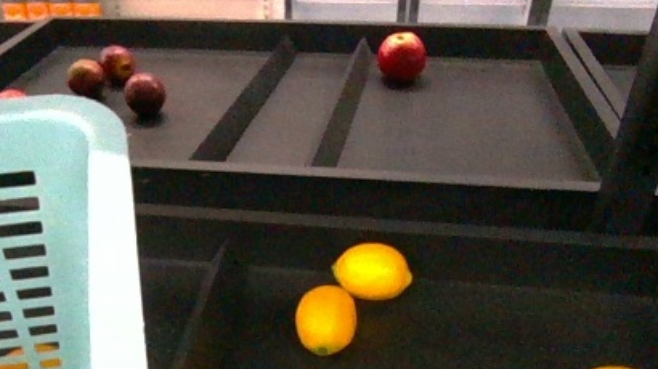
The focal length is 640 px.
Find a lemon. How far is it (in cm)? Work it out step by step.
Pixel: (373, 273)
Opposite edges: (350, 249), (397, 296)
Span in the image = sqrt((397 - 350)^2 + (296 - 249)^2) = 66 px
Real span: about 8.0 cm
Distance from the camera = focal length * real span / span in the image = 640 * 8.0 / 66 = 77.6 cm
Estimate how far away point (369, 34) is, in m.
1.412
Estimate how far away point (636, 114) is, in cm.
68.9
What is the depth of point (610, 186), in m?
0.735
